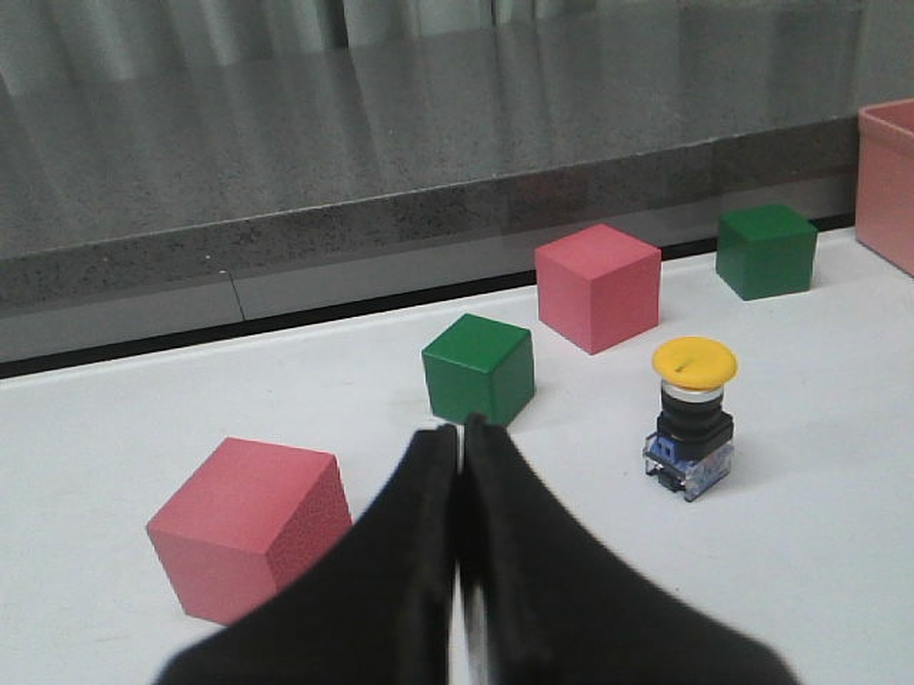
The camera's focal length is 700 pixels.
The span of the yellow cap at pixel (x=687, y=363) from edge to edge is 1.5 inches.
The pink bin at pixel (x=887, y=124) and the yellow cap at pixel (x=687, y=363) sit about 12.0 inches from each other.
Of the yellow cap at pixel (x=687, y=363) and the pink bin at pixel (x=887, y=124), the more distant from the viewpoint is the pink bin.
